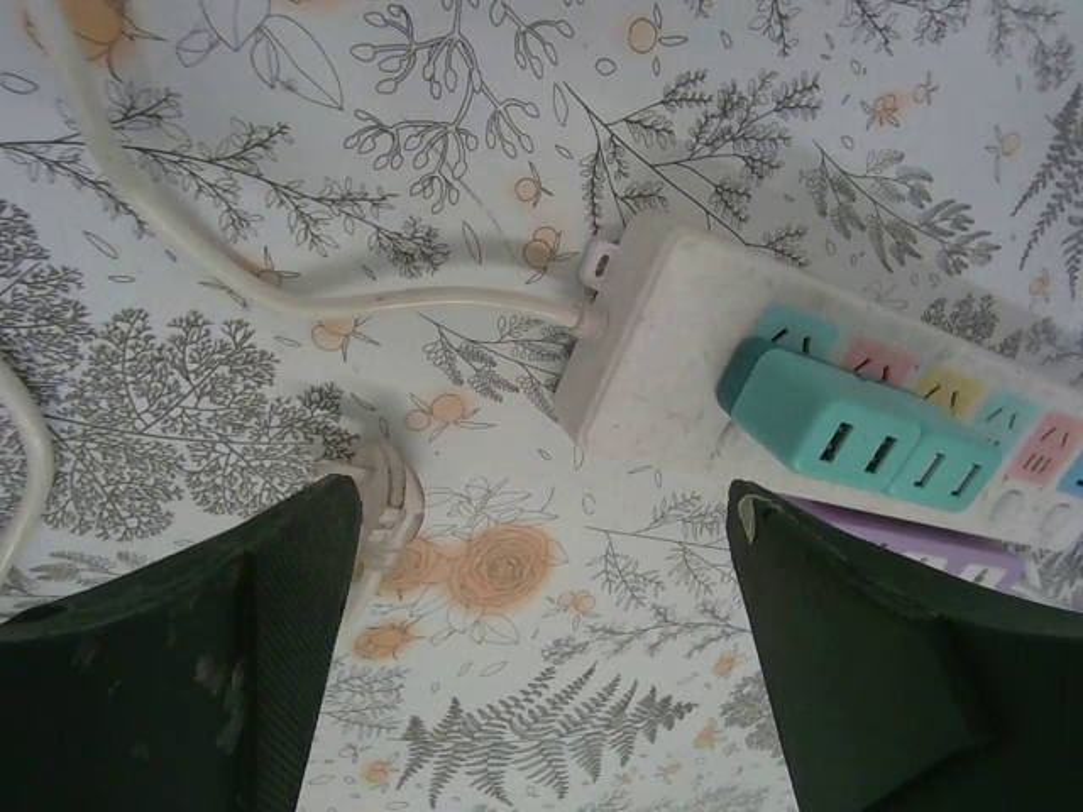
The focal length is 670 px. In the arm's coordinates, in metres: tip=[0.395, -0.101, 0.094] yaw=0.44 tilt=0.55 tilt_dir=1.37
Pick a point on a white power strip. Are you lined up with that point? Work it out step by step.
White power strip: pixel (682, 295)
Spot straight below the gripper: (456, 363)
Error right in the picture ≈ 0.063 m
Error up in the picture ≈ 0.026 m
Picture right, in the arm's axes = (cos(yaw), sin(yaw)) = (cos(0.44), sin(0.44)) = (0.905, 0.426)
Picture up, in the arm's axes = (-sin(yaw), cos(yaw)) = (-0.426, 0.905)
Move = error right × picture right + error up × picture up = 0.063 × (0.905, 0.426) + 0.026 × (-0.426, 0.905) = (0.046, 0.050) m
Target = tip + move = (0.395, -0.101) + (0.046, 0.050) = (0.441, -0.051) m
Distance to move = √(0.046² + 0.050²) = 0.068 m
Lined up (within 0.02 m)? 0.068 ≥ 0.02, so no
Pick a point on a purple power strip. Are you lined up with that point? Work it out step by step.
Purple power strip: pixel (968, 557)
Spot straight below the gripper: (456, 363)
Error right in the picture ≈ 0.236 m
Error up in the picture ≈ -0.121 m
Picture right, in the arm's axes = (cos(yaw), sin(yaw)) = (cos(0.44), sin(0.44)) = (0.905, 0.426)
Picture up, in the arm's axes = (-sin(yaw), cos(yaw)) = (-0.426, 0.905)
Move = error right × picture right + error up × picture up = 0.236 × (0.905, 0.426) + (-0.121) × (-0.426, 0.905) = (0.265, -0.009) m
Target = tip + move = (0.395, -0.101) + (0.265, -0.009) = (0.660, -0.110) m
Distance to move = √(0.265² + (-0.009)²) = 0.265 m
Lined up (within 0.02 m)? 0.265 ≥ 0.02, so no
